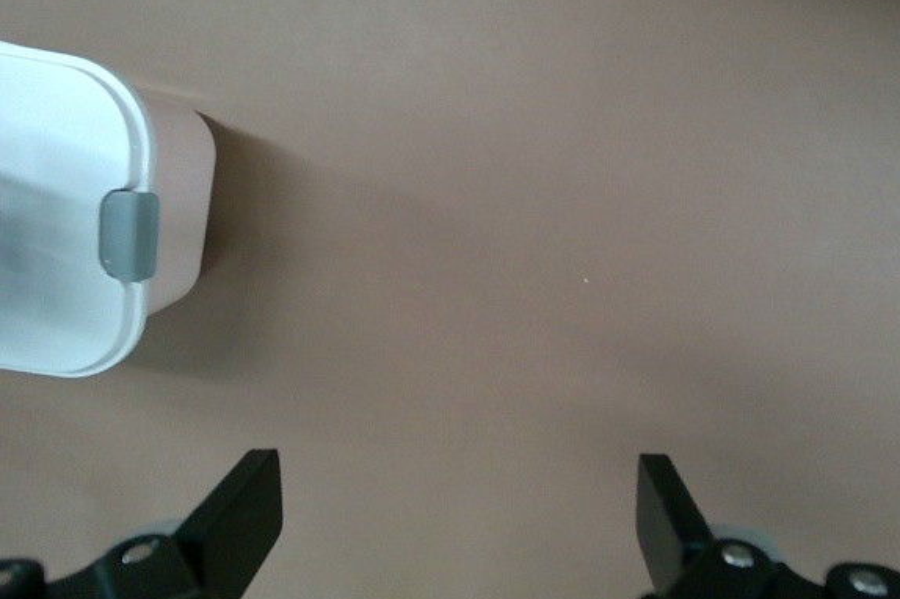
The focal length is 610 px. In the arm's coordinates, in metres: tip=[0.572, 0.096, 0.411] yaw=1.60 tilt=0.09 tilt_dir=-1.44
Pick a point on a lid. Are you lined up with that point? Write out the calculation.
Lid: pixel (79, 203)
Spot straight below the gripper: (528, 257)
Offset right in the picture ≈ -0.313 m
Offset up in the picture ≈ 0.063 m
Picture right, in the arm's axes = (cos(yaw), sin(yaw)) = (cos(1.60), sin(1.60)) = (-0.029, 1.000)
Picture up, in the arm's axes = (-sin(yaw), cos(yaw)) = (-1.000, -0.029)
Move = offset right × picture right + offset up × picture up = -0.313 × (-0.029, 1.000) + 0.063 × (-1.000, -0.029) = (-0.054, -0.315) m
New position = tip + move = (0.572, 0.096) + (-0.054, -0.315) = (0.518, -0.219) m
Distance to move = √((-0.054)² + (-0.315)²) = 0.320 m
Lined up (within 0.02 m)? 0.320 ≥ 0.02, so no
